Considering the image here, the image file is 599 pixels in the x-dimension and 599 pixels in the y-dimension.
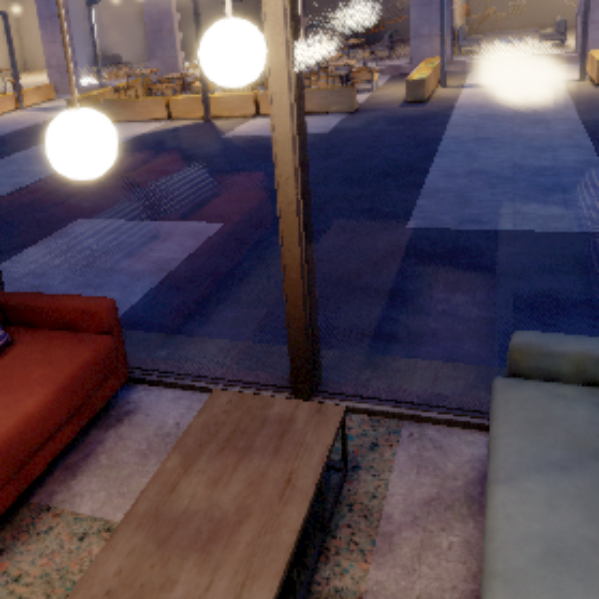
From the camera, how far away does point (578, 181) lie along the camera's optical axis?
8411 mm

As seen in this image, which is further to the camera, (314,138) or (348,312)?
(314,138)

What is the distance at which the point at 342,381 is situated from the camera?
3851 mm

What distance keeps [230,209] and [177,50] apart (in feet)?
46.2

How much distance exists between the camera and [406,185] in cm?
872

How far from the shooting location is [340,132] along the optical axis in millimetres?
12180

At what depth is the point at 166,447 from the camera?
335 cm

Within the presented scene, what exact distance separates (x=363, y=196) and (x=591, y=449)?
614 centimetres

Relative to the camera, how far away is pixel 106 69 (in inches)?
883

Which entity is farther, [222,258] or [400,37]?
[400,37]

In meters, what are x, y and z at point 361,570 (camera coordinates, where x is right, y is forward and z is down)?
(0.20, 2.68, 0.96)

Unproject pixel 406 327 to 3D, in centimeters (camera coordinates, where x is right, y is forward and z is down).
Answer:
(75, 527, 17)

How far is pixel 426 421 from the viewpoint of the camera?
348 cm

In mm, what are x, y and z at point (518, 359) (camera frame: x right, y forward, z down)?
(844, 2945, 216)

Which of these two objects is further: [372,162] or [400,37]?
[400,37]

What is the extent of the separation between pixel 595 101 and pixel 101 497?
1240 centimetres

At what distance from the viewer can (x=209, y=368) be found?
154 inches

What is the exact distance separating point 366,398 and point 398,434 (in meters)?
0.27

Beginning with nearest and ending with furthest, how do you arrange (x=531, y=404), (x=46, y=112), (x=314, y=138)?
(x=531, y=404), (x=314, y=138), (x=46, y=112)

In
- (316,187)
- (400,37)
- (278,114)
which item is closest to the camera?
(278,114)

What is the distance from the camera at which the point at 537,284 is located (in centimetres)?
585

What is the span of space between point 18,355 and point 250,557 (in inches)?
64.6

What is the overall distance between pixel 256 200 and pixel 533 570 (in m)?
6.88
